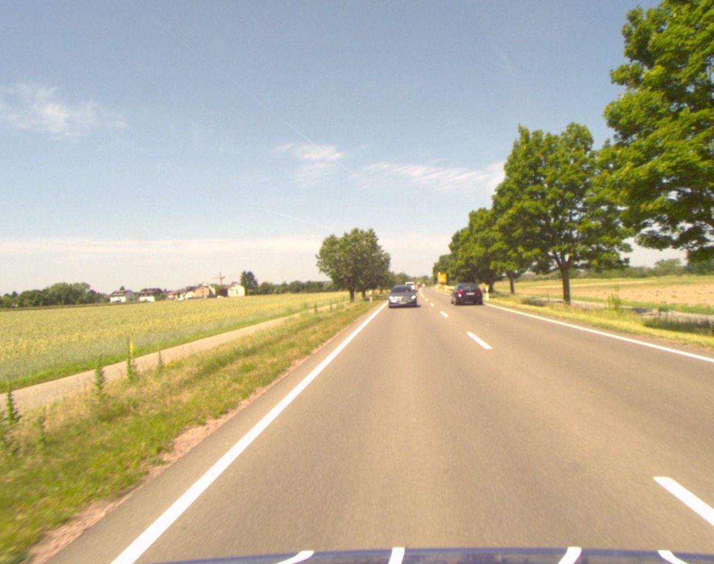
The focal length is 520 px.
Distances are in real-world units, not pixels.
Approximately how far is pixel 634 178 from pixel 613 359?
18.1 feet

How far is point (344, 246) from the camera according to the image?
51.9m

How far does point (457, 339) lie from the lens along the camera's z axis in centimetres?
1484

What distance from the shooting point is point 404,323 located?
21.3 metres

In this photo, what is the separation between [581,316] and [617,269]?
23.9 ft

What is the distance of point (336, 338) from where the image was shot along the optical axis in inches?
650

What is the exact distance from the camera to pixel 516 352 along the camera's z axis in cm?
1161

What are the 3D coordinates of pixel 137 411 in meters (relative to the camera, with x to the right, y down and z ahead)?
(-3.21, 1.93, 7.98)

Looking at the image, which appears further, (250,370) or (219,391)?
(250,370)

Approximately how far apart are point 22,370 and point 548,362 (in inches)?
642

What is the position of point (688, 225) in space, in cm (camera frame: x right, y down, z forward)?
(962, -161, 1428)

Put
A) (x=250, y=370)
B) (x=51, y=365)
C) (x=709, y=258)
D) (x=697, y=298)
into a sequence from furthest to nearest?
(x=697, y=298) > (x=51, y=365) > (x=709, y=258) > (x=250, y=370)

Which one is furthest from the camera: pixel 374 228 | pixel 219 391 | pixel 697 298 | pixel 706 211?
pixel 374 228

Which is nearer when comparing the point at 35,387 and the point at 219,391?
the point at 219,391

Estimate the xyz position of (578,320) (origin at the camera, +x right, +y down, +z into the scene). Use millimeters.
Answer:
(8669, 1517, 19498)

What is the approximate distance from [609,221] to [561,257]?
400 centimetres

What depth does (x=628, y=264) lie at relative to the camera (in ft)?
94.2

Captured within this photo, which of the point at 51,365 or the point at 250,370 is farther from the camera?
the point at 51,365

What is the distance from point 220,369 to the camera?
1175 centimetres

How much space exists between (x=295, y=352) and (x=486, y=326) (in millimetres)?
8040

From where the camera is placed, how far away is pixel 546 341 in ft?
44.0

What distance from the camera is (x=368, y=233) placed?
175 feet

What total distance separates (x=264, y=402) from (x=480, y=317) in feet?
55.9
